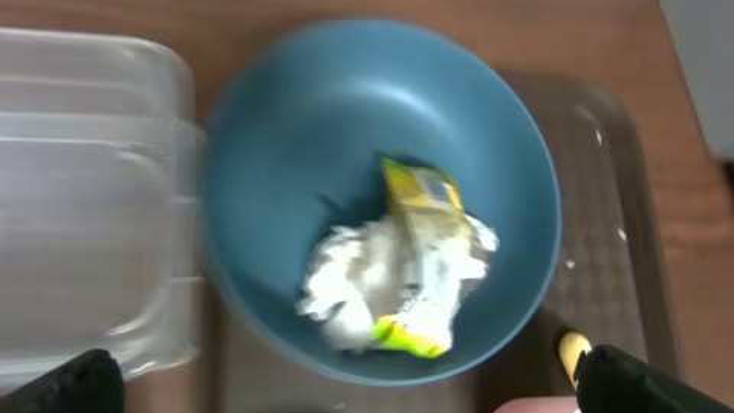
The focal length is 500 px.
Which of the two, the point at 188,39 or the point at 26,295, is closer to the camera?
the point at 26,295

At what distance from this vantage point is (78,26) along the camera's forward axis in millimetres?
296

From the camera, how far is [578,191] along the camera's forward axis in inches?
13.99

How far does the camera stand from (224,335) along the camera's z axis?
27.2 centimetres

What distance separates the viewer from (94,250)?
26.4cm

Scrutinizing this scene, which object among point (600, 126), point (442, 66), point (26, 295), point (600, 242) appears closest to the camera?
point (26, 295)

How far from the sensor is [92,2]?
0.991ft

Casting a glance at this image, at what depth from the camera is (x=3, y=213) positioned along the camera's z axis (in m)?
0.26

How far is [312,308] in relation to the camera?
10.64 inches

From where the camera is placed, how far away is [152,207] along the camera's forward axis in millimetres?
277

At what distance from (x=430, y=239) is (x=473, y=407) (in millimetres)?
122

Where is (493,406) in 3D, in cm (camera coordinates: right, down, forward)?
(7.5, 11.9, 30.2)

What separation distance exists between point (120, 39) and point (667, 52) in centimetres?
41.7

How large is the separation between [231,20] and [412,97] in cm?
13.0

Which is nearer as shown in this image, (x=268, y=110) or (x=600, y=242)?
(x=268, y=110)

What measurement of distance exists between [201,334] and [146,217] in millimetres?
72

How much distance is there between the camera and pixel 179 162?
285 mm

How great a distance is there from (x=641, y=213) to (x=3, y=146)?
40.8 cm

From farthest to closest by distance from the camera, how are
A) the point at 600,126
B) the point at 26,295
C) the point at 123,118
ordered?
1. the point at 600,126
2. the point at 123,118
3. the point at 26,295

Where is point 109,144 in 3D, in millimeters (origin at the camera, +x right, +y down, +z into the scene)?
(-149, -36, 279)

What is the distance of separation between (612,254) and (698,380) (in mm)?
100

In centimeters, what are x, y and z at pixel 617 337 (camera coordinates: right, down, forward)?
(16.4, 8.6, 33.4)

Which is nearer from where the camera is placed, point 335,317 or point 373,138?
point 335,317
